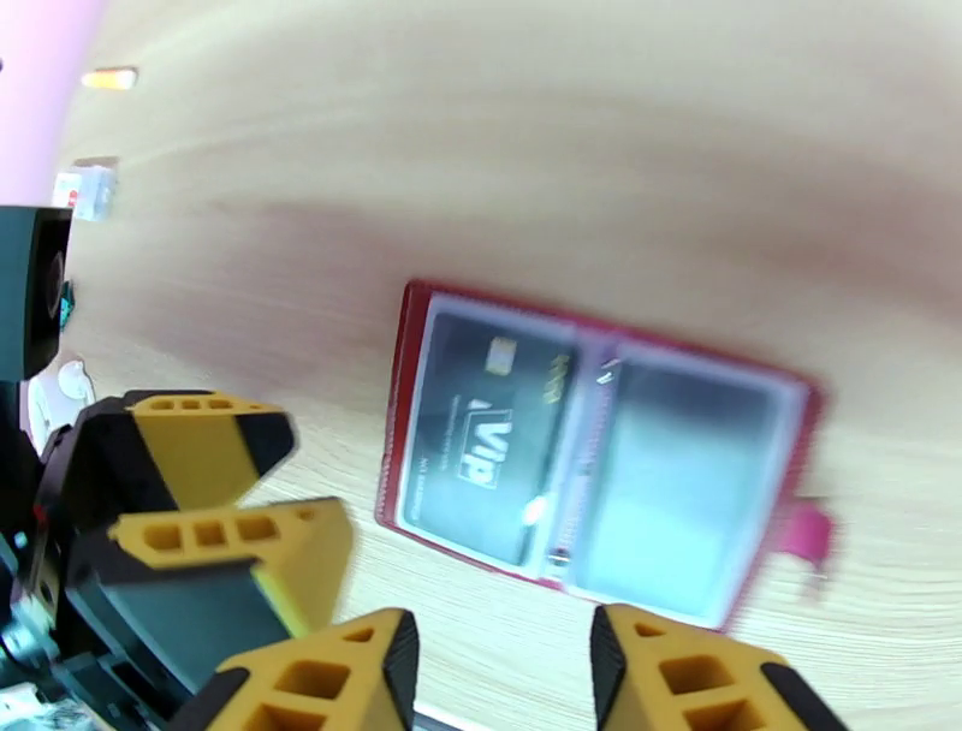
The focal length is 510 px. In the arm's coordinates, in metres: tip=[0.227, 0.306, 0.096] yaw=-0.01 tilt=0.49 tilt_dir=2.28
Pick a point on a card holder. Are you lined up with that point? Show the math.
Card holder: at (595, 461)
Where the gripper would land: (585, 495)
Offset right in the image ≈ 0.003 m
Offset up in the image ≈ 0.013 m
Image right, in the arm's axes = (cos(yaw), sin(yaw)) = (cos(-0.01), sin(-0.01)) = (1.000, -0.010)
Image up, in the arm's axes = (-sin(yaw), cos(yaw)) = (0.010, 1.000)
Move = offset right × image right + offset up × image up = 0.003 × (1.000, -0.010) + 0.013 × (0.010, 1.000) = (0.003, 0.013) m
Goal = tip + move = (0.227, 0.306) + (0.003, 0.013) = (0.230, 0.319) m
Distance to move = √(0.003² + 0.013²) = 0.013 m
Lined up (within 0.02 m)? 0.013 < 0.02, so yes
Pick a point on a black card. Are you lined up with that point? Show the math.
Black card: at (496, 381)
Where the gripper would land: (585, 495)
Offset right in the image ≈ -0.031 m
Offset up in the image ≈ 0.038 m
Image right, in the arm's axes = (cos(yaw), sin(yaw)) = (cos(-0.01), sin(-0.01)) = (1.000, -0.010)
Image up, in the arm's axes = (-sin(yaw), cos(yaw)) = (0.010, 1.000)
Move = offset right × image right + offset up × image up = -0.031 × (1.000, -0.010) + 0.038 × (0.010, 1.000) = (-0.031, 0.038) m
Goal = tip + move = (0.227, 0.306) + (-0.031, 0.038) = (0.196, 0.344) m
Distance to move = √((-0.031)² + 0.038²) = 0.049 m
Lined up (within 0.02 m)? 0.049 ≥ 0.02, so no
